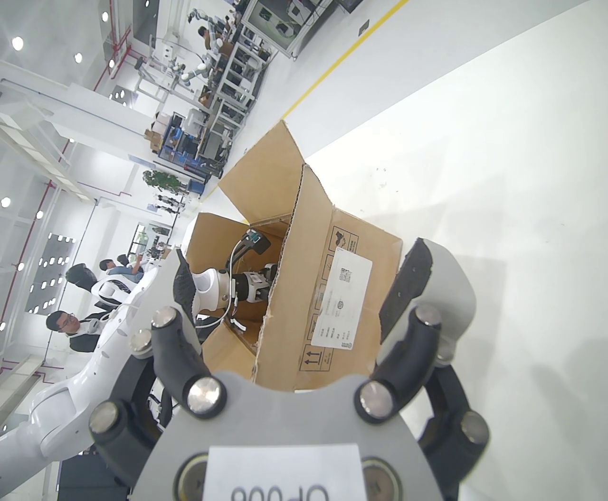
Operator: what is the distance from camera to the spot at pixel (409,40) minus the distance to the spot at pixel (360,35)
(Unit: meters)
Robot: -0.57 m
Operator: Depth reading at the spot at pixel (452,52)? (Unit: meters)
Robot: 1.17 m
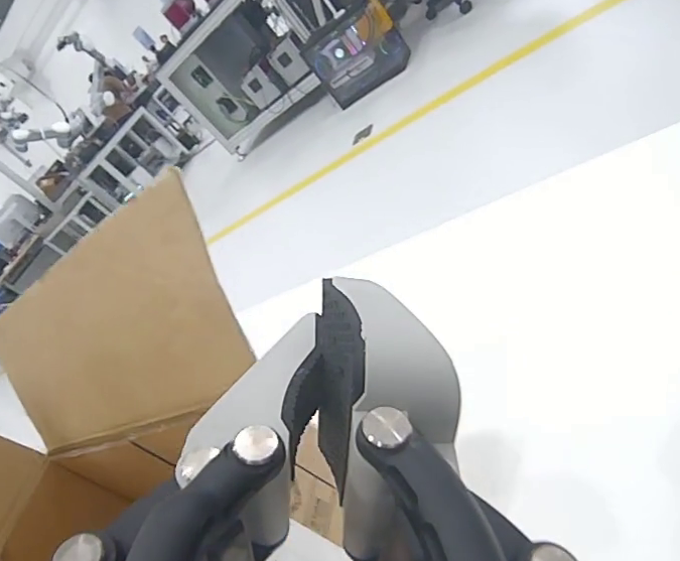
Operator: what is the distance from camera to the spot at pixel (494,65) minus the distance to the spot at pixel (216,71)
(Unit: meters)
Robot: -1.45 m
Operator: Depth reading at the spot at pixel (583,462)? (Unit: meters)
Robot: 0.27 m
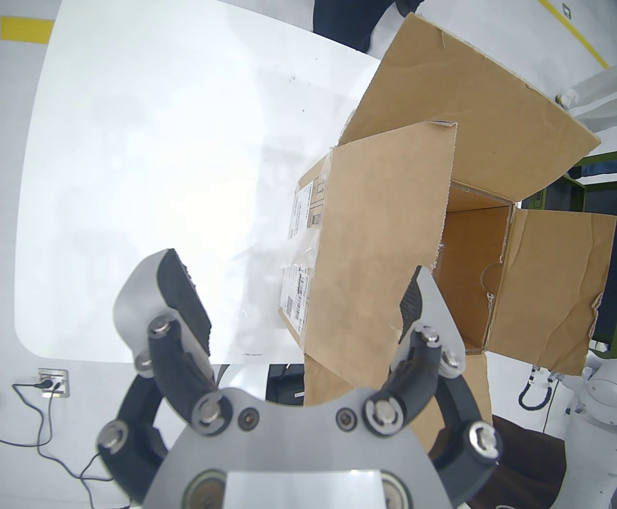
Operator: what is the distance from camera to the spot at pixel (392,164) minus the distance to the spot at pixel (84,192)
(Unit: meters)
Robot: -0.13 m
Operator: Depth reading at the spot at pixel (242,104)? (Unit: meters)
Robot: 0.37 m
